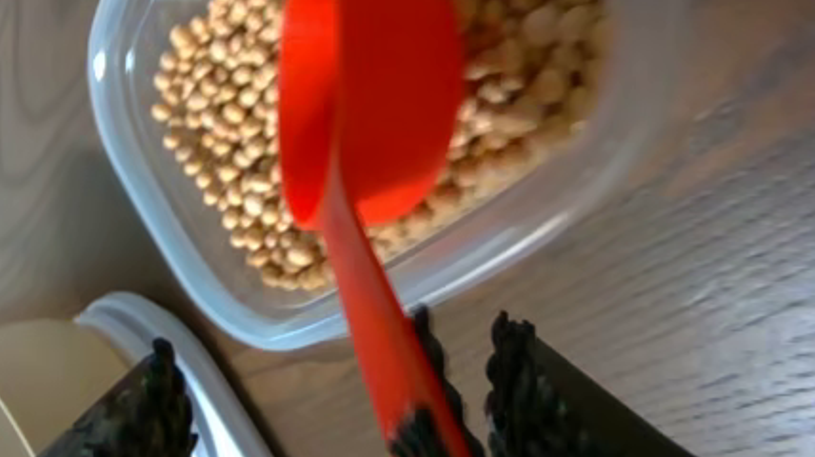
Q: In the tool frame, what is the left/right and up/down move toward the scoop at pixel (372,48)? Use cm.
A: right 1.0 cm, up 4.4 cm
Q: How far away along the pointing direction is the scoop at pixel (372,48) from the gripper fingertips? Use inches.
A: 1.7 in
